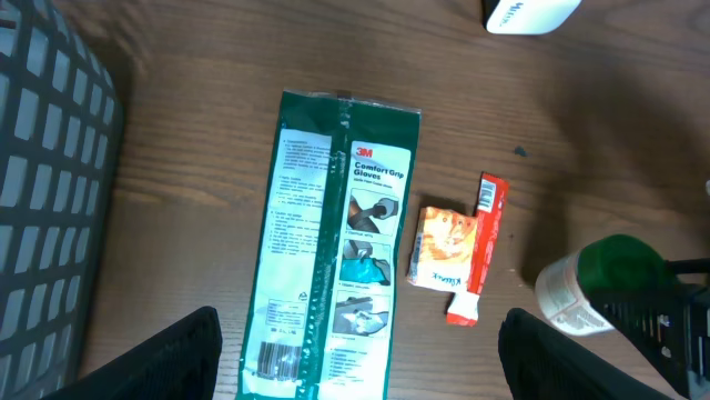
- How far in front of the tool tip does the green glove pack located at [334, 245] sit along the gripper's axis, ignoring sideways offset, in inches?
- Approximately 8 in
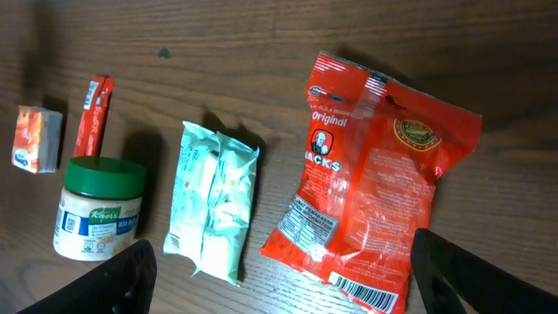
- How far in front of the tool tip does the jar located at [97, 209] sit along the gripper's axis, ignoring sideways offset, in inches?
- Approximately 5 in
